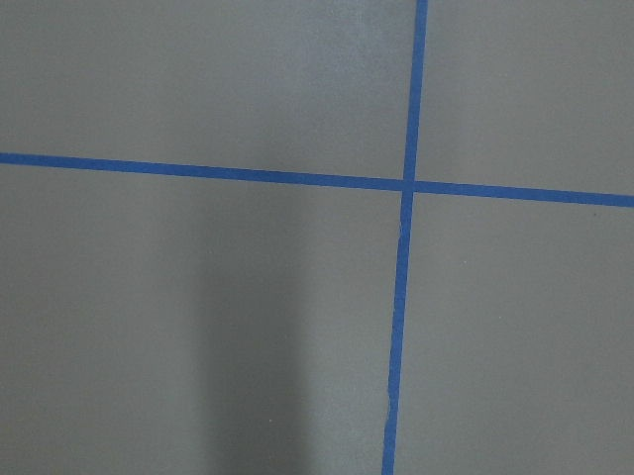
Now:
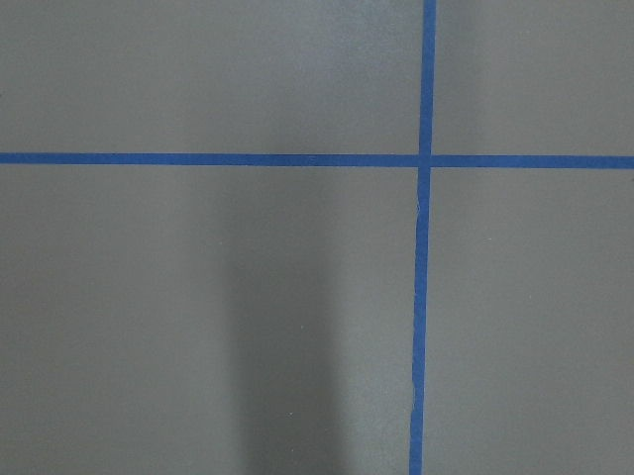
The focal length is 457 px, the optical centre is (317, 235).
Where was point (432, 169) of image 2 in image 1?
[415, 194]
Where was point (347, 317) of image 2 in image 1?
[328, 329]
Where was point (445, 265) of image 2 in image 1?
[423, 284]
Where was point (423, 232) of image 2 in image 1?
[404, 252]
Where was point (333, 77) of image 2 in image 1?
[326, 103]
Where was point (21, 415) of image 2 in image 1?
out of view
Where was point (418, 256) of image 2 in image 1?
[398, 275]
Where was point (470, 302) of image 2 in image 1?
[444, 320]
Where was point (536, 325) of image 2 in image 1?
[504, 343]
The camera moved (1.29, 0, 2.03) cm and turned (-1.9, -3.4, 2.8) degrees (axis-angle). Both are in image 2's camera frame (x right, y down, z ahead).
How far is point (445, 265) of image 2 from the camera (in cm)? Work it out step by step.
In image 1: (423, 284)
Lens distortion: small
Corrected for the turn = (423, 284) rotated by (1.9, 3.4, -2.8) degrees = (454, 263)
Shift in x = 454 - 445 = 9 px, too small to triangulate
Depth ~ 38.2 cm
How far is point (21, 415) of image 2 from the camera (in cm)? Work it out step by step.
In image 1: out of view, so can't triangulate
Depth ~ 42.2 cm
